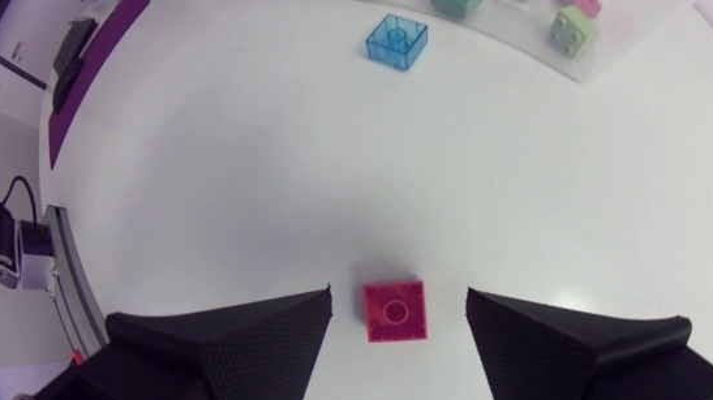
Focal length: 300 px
**Question:** Width across the red brick @ x=394, y=313, please.
A. 0.060 metres
B. 0.031 metres
C. 0.117 metres
**Answer:** B

**Question:** Can you tell how far the red brick @ x=394, y=313 is from the camera?
A. 0.324 metres
B. 0.152 metres
**Answer:** B

**Question:** I want to know how far the table @ x=585, y=196 is from the red brick @ x=394, y=313.
A. 0.259 metres
B. 0.146 metres
**Answer:** B

